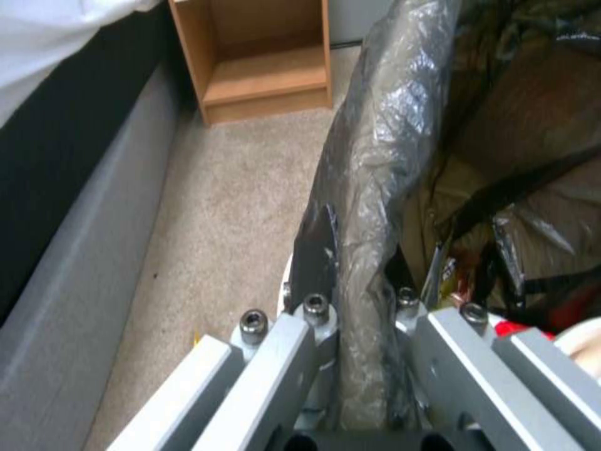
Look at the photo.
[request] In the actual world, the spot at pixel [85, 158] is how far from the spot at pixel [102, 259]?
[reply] 134 mm.
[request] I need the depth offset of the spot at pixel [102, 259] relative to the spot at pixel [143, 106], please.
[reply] -165 mm.
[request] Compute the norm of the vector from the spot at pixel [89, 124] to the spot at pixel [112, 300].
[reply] 238 mm.
